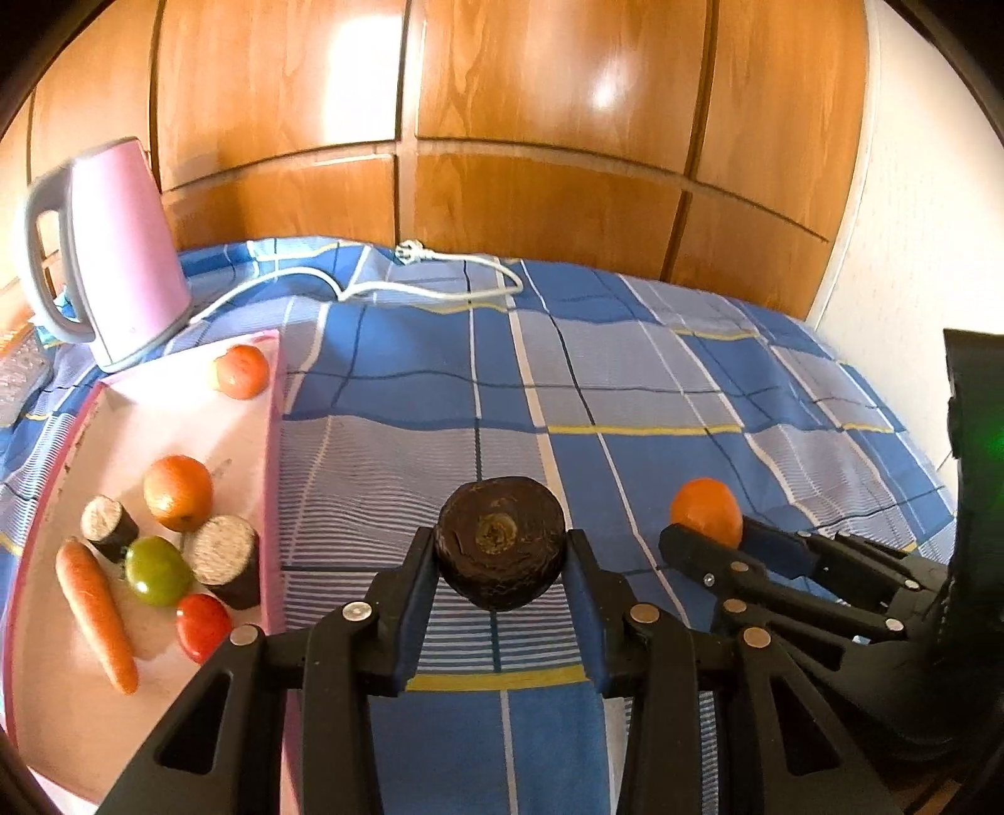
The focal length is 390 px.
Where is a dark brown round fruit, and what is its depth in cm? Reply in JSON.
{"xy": [500, 530], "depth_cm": 11.1}
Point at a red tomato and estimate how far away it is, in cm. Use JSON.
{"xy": [204, 624], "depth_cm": 10.5}
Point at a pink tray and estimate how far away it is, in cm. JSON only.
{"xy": [221, 431], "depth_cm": 20.6}
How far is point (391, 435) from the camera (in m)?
0.228
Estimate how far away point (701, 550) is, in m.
0.129
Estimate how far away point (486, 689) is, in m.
0.127
